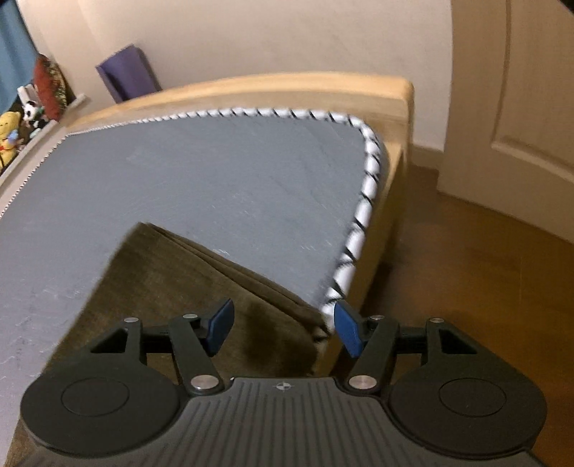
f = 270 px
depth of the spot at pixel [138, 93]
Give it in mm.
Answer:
893 mm.
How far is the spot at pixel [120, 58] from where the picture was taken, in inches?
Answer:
29.7 in.
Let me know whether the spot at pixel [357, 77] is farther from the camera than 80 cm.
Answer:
No.
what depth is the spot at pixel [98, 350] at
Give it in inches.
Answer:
2.6 in.
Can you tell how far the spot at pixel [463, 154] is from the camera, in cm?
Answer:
61.4 cm.
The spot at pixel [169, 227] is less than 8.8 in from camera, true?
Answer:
No.
